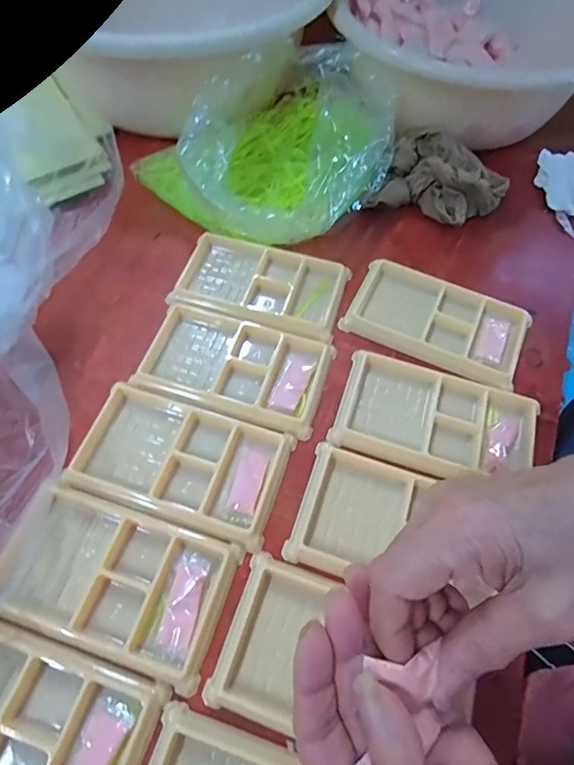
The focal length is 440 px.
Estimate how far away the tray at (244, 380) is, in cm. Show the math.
Endpoints: (154, 339), (321, 394)
Actual size ≈ 13.2 cm
Size in pixels = √((321 − 154)² + (394 − 339)²) = 176 px
Distance = focal length × actual size / size in pixels = 440 × 13.2 / 176 = 33.0 cm
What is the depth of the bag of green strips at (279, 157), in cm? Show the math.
Endpoints: (135, 164), (390, 164)
Actual size ≈ 23.1 cm
Size in pixels = 390 − 135 = 255 px
Distance = focal length × actual size / size in pixels = 440 × 23.1 / 255 = 39.9 cm
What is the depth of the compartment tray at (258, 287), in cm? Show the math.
Endpoints: (185, 265), (339, 306)
Actual size ≈ 13.2 cm
Size in pixels = √((339 − 185)² + (306 − 265)²) = 159 px
Distance = focal length × actual size / size in pixels = 440 × 13.2 / 159 = 36.5 cm
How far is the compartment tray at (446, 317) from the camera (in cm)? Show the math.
Endpoints: (356, 293), (520, 352)
Actual size ≈ 14.1 cm
Size in pixels = √((520 − 356)² + (352 − 293)²) = 174 px
Distance = focal length × actual size / size in pixels = 440 × 14.1 / 174 = 35.7 cm
